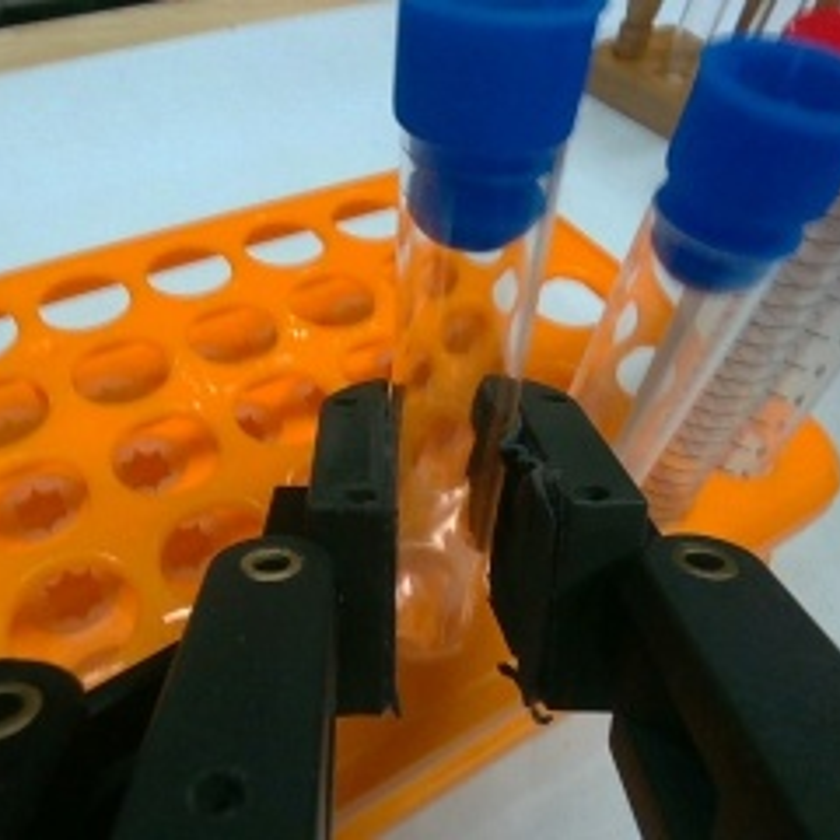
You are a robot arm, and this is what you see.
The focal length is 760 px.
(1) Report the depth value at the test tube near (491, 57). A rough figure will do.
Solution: 0.05 m.
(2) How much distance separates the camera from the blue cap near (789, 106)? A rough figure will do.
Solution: 0.06 m.
